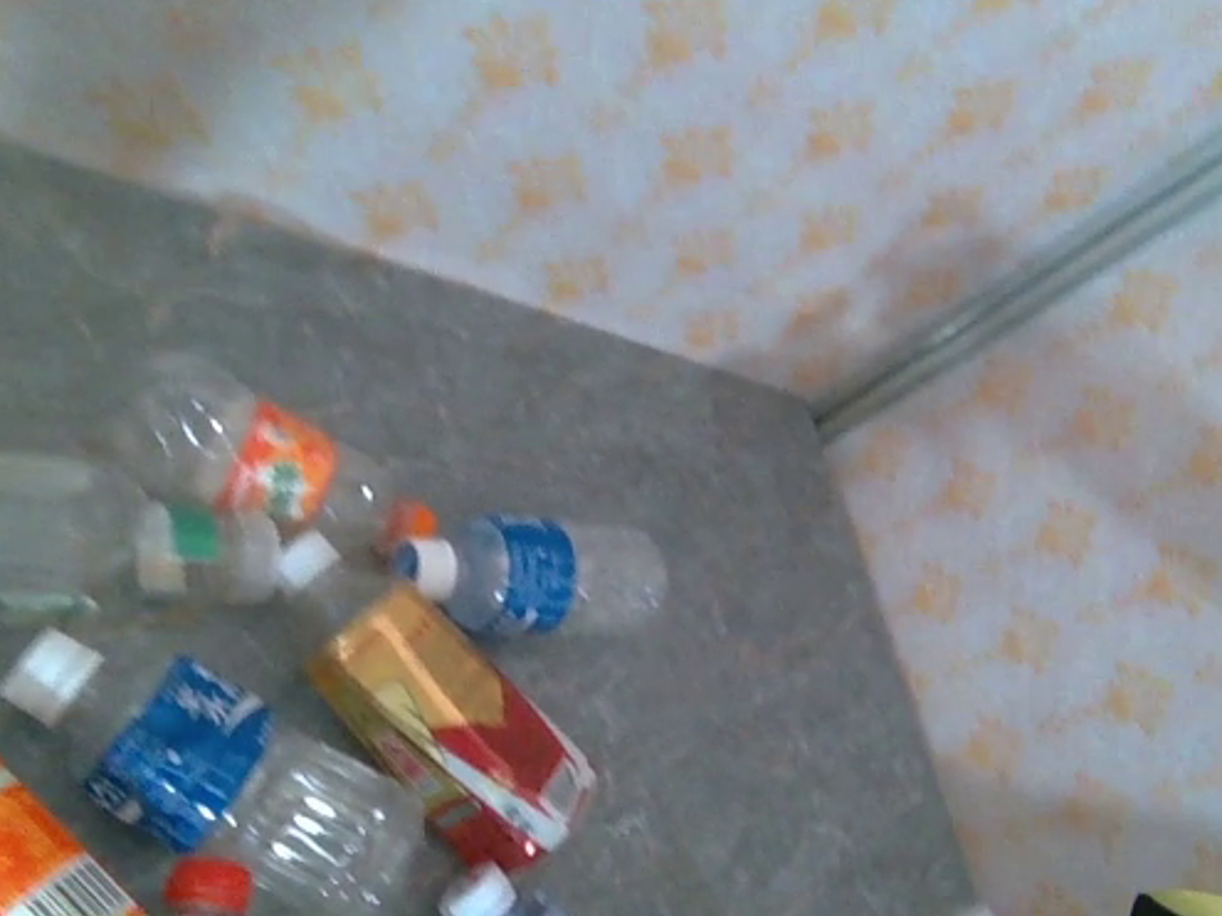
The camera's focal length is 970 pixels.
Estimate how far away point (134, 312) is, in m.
0.479
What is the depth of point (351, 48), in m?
0.482
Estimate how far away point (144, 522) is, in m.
0.390
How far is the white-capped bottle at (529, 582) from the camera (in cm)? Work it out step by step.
Actual size ≈ 6.0 cm
Edges: (529, 519), (529, 633)
Apparent size = 633 − 519 = 114 px
Depth = focal length × actual size ÷ apparent size = 970 × 6.0 ÷ 114 = 51.1 cm
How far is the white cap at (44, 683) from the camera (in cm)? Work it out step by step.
Actual size ≈ 3.1 cm
Edges: (25, 713), (74, 639)
Apparent size = √((74 − 25)² + (713 − 639)²) = 89 px
Depth = focal length × actual size ÷ apparent size = 970 × 3.1 ÷ 89 = 33.8 cm
